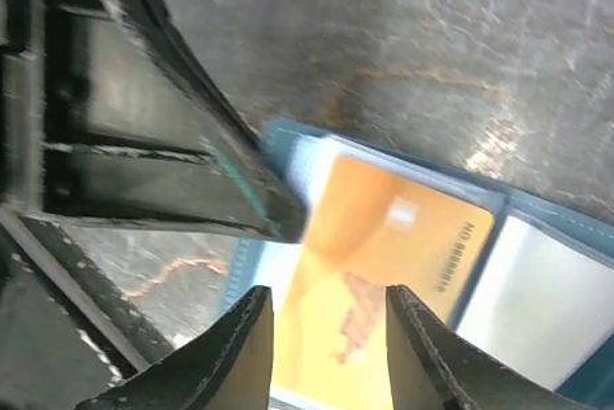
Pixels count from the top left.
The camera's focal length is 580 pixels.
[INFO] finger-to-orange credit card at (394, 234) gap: 5.8 cm
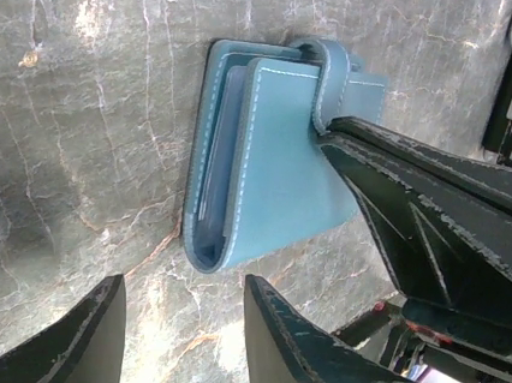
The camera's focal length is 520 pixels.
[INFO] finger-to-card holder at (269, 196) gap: 5.4 cm
